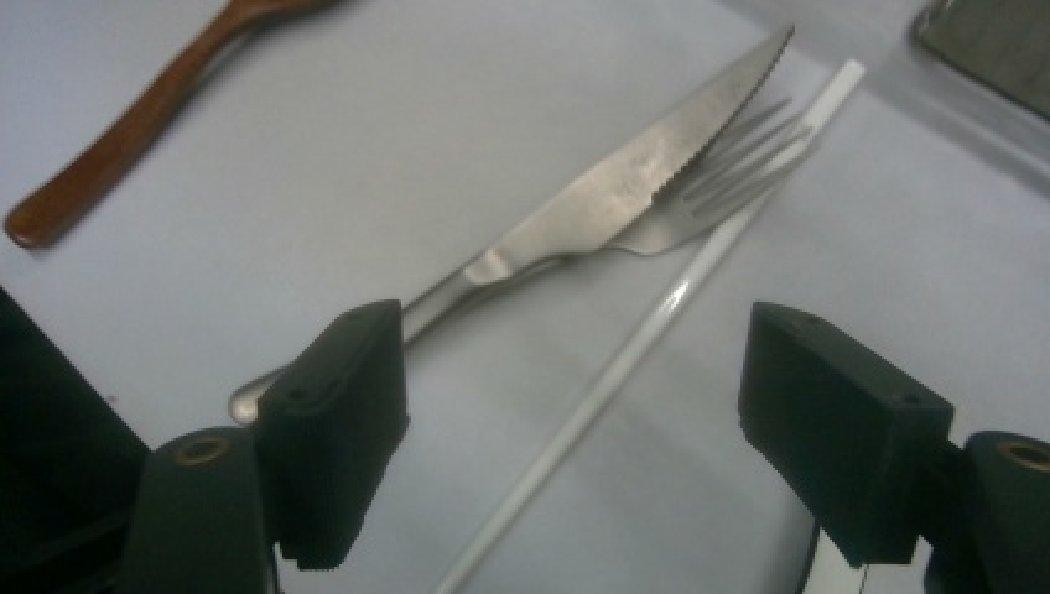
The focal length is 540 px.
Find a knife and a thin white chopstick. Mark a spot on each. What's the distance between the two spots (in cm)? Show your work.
Knife: pixel (607, 196), depth ≈ 16.3 cm
Thin white chopstick: pixel (840, 87), depth ≈ 18.1 cm
Gap in the image plane ≈ 9.1 cm
Depth gap = 18.1 − 16.3 = 1.8 cm
Total distance = √(gap in the image plane² + depth gap²) = √(9.1² + 1.8²) = 9.3 cm
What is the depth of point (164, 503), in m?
0.056
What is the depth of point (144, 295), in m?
0.180
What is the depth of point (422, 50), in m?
0.193
